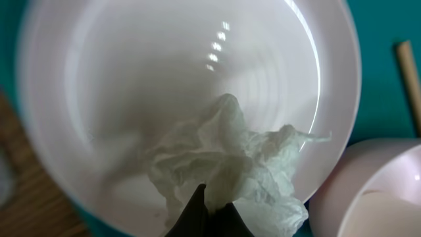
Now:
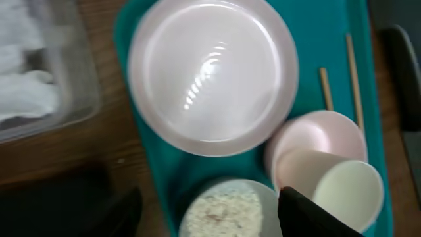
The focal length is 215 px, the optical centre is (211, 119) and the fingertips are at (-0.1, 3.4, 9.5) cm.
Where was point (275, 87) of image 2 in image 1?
[321, 94]
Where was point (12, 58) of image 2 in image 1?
out of view
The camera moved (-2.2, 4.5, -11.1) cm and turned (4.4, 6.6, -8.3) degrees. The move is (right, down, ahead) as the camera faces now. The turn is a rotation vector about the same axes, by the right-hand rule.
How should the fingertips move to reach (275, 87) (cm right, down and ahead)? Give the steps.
Match in image 1: (321, 94)
Lens distortion: small
Corrected for the turn = (321, 94) rotated by (-4.4, -6.6, 8.3) degrees = (292, 125)
Parallax in y = 125 - 87 = 38 px
Pixels from centre = 125 - 119 = 6 px
Depth = (focal length * move down - pixels from centre * move ahead) / parallax = (215 * 4.5 - 6 * (-11.1)) / 38 = (967.5 - (-66.6)) / 38 = 1034.1 / 38 = 27.2 cm
Right of the camera = (x - centre x) * depth / focal length = (275 - 211) * 27.2 / 215 = 8.1 cm
Down from the camera = (y - centre y) * depth / focal length = (87 - 119) * 27.2 / 215 = -4.0 cm
From the fingertips = (right, down, depth) - fingertips = (8.1, -4.0, 27.2) - (-0.1, 3.4, 9.5) = (8.2, -7.4, 17.7) cm
Between the fingers? no
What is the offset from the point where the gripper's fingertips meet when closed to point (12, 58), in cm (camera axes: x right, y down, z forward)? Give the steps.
Match in image 1: out of view, so can't triangulate
Depth by eye ≈ 18.9 cm
Right of the camera ≈ -17.8 cm
Down from the camera ≈ -5.4 cm
From the fingertips = (right, down, depth) - fingertips = (-17.8, -5.4, 18.9) - (-0.1, 3.4, 9.5) = (-17.7, -8.8, 9.4) cm
Between the fingers? no
